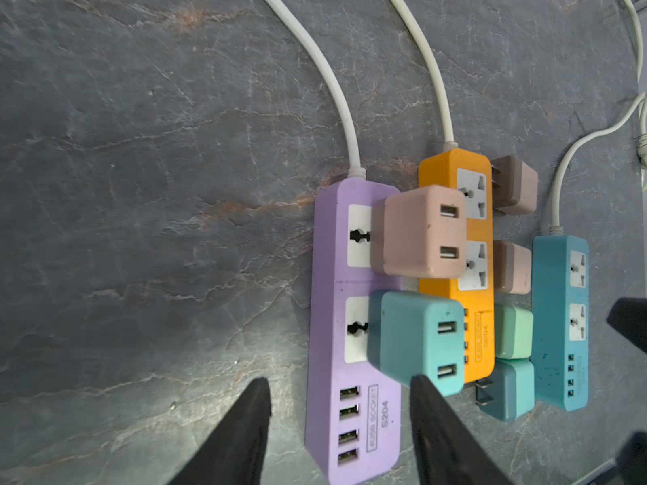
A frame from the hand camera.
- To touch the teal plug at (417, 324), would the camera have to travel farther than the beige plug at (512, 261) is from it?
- No.
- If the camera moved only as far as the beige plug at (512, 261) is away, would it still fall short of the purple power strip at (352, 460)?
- No.
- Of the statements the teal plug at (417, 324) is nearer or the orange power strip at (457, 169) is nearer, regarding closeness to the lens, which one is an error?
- The orange power strip is nearer.
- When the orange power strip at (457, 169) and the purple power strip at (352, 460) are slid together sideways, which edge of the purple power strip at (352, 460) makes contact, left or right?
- Right.
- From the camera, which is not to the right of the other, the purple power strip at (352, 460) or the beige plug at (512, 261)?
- The purple power strip.
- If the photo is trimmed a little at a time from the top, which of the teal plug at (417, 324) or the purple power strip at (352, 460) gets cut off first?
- The teal plug.
